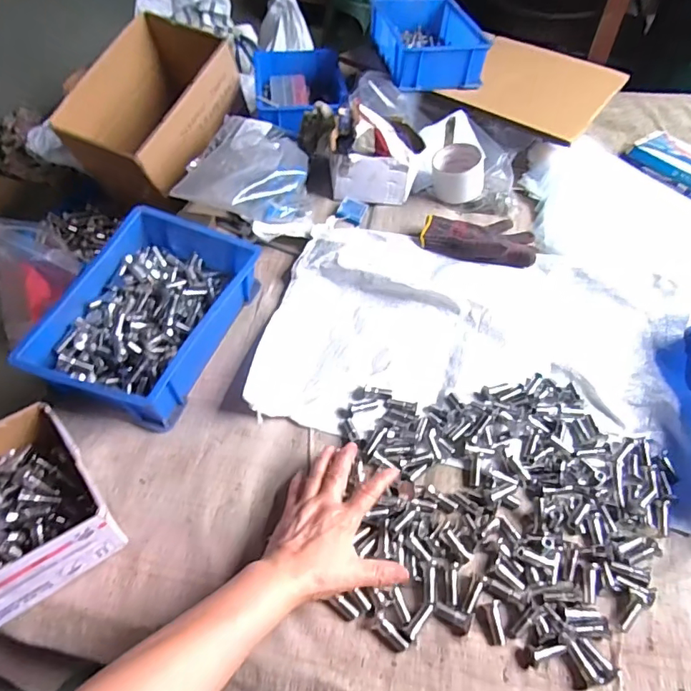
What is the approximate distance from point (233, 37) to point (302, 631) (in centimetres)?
133.3

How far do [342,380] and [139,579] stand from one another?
297 millimetres

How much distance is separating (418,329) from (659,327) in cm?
33.9

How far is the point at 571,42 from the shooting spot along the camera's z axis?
1506 millimetres

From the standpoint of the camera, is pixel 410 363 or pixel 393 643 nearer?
pixel 393 643

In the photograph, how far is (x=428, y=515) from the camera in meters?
0.49

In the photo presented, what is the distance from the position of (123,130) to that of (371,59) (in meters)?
0.52

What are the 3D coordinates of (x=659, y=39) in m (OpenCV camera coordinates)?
(1.259, -1.222, 1.933)

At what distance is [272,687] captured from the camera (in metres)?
0.41

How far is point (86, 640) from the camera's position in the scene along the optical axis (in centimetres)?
43.3

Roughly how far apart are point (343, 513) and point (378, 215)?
538 millimetres

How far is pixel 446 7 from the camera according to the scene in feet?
3.36

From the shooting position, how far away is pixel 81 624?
438 mm

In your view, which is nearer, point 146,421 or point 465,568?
point 465,568

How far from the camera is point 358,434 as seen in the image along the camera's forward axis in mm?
552

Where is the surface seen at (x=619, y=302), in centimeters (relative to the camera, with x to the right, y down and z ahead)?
(39.8, -6.2, 69.5)

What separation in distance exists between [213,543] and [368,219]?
551 millimetres

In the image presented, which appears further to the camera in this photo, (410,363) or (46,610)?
(410,363)

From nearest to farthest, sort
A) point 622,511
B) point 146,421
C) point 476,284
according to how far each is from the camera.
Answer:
point 622,511, point 146,421, point 476,284

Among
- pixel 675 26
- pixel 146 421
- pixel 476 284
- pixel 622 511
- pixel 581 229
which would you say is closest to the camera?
pixel 622 511

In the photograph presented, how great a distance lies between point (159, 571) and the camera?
1.532 ft

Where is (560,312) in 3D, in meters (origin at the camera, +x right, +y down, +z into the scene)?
(0.301, -0.046, 0.674)

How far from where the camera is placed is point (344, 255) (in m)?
0.70
